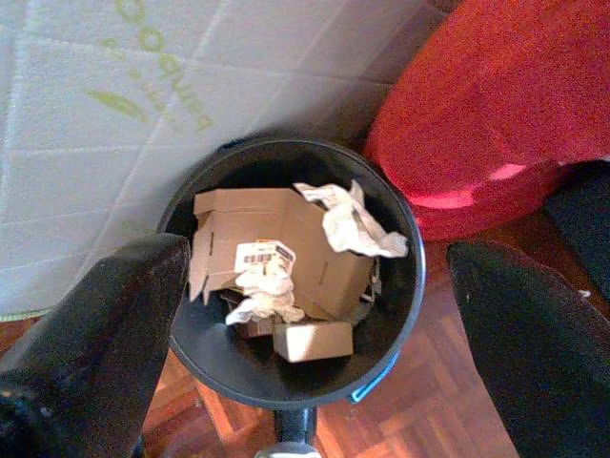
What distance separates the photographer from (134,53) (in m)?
0.25

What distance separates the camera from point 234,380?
41.7cm

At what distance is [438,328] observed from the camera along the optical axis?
0.67 meters

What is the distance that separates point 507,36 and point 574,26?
39mm

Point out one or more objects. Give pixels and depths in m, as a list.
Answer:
- black round bin (382, 352): 0.413 m
- folded cardboard box (277, 235): 0.531 m

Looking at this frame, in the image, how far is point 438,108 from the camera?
28.8cm

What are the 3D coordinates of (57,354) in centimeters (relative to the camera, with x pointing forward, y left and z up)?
(5.5, 3.6, -1.9)

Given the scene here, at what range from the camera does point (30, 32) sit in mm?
201

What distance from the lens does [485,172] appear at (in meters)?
0.31

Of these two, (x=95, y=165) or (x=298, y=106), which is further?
(x=298, y=106)

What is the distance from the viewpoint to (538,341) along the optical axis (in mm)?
67

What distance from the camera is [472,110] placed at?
25.8 cm

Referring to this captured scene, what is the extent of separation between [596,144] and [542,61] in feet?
0.19

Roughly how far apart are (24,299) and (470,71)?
618 millimetres

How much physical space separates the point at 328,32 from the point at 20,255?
1.314ft

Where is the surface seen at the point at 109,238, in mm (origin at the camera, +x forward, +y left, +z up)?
(496, 257, -16)

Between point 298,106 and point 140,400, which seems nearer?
point 140,400

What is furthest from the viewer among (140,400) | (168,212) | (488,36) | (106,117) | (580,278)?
(580,278)
